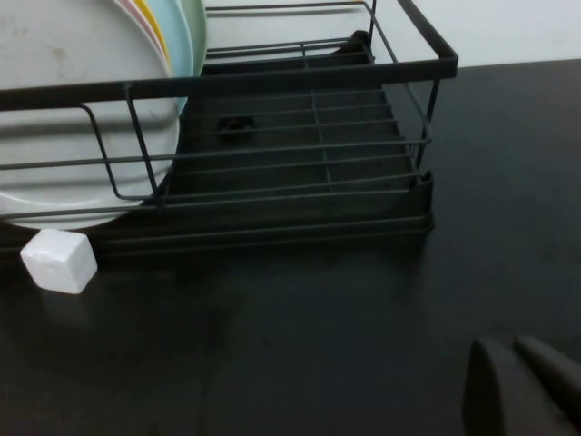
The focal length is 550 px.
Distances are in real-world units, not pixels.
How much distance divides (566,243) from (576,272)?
0.099 feet

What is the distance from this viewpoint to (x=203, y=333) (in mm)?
353

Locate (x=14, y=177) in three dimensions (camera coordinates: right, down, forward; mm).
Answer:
(-209, -40, 423)

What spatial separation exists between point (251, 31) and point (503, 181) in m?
0.339

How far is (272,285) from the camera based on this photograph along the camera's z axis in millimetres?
383

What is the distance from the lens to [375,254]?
0.404 m

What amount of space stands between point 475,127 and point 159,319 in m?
0.350

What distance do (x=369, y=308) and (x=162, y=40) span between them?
239mm

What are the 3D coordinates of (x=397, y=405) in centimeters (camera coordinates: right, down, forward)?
(6.1, 9.9, 31.2)

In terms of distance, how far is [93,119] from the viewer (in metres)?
0.380

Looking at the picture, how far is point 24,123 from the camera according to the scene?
15.91 inches

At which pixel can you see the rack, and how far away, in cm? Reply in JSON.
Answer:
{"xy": [300, 182], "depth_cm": 45.8}

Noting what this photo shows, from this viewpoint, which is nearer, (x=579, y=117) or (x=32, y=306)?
(x=32, y=306)

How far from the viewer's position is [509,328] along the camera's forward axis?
0.350 metres

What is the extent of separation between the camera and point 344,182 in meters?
0.443

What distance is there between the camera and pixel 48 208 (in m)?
0.425

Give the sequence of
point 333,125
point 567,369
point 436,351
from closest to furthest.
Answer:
1. point 567,369
2. point 436,351
3. point 333,125

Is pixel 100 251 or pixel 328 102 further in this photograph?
pixel 328 102
